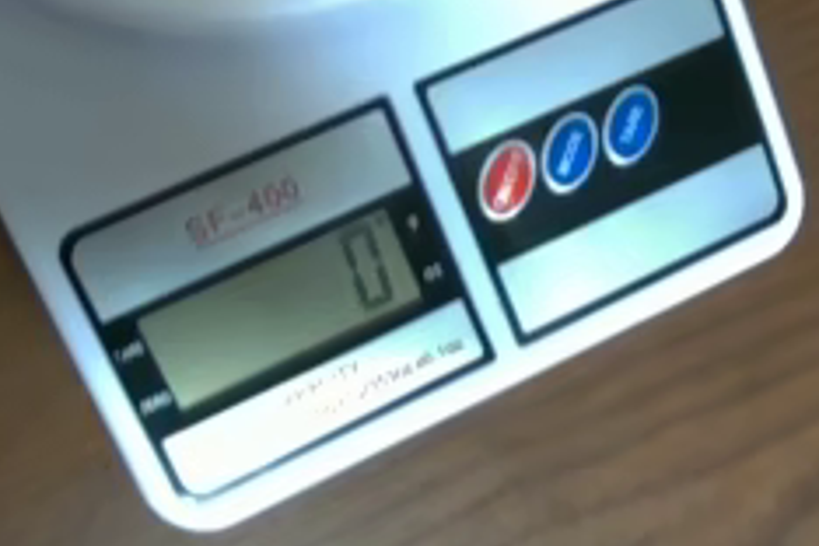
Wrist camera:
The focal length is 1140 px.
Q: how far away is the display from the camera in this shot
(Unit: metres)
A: About 0.217 metres from the camera.
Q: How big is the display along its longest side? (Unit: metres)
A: It comes to about 0.051 metres.
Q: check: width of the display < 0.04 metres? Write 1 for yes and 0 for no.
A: 1
